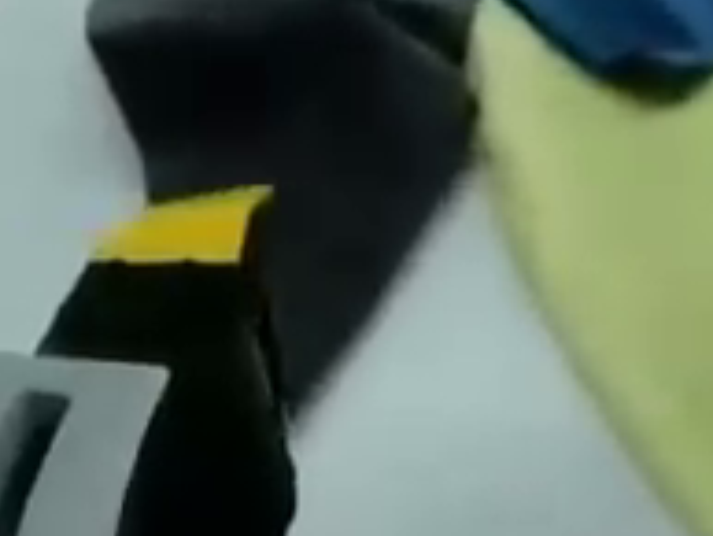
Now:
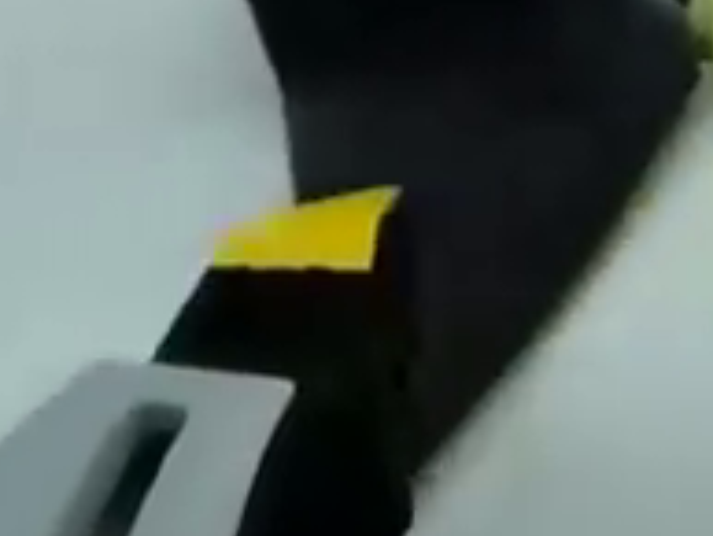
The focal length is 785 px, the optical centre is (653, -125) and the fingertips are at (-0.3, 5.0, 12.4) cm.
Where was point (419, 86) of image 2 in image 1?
[243, 148]
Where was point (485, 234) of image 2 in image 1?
[296, 282]
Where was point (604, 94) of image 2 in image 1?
[388, 153]
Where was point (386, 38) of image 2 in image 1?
[221, 106]
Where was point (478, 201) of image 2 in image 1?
[292, 245]
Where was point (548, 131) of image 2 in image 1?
[344, 188]
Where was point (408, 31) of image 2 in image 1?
[232, 101]
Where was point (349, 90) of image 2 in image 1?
[194, 152]
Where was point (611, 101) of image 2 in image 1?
[394, 160]
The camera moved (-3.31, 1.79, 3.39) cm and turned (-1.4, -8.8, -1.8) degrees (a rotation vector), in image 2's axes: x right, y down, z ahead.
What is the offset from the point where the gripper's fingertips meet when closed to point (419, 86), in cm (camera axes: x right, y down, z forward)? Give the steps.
Same point in image 1: (243, 148)
Lens distortion: too large to triangulate
Depth ~ 16.8 cm
Right of the camera ~ -5.3 cm
Down from the camera ~ 4.8 cm
From the fingertips = (right, down, depth) - fingertips = (-5.3, 4.8, 16.8) - (-0.3, 5.0, 12.4) = (-5.0, -0.2, 4.4) cm
Would closing now pinch that exact spot? no
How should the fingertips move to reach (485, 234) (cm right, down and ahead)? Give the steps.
Same point in image 1: (296, 282)
Lens distortion: too large to triangulate
Depth ~ 14.6 cm
Right of the camera ~ -3.4 cm
Down from the camera ~ 7.3 cm
From the fingertips = (right, down, depth) - fingertips = (-3.4, 7.3, 14.6) - (-0.3, 5.0, 12.4) = (-3.1, 2.3, 2.2) cm
Would closing now pinch that exact spot? no
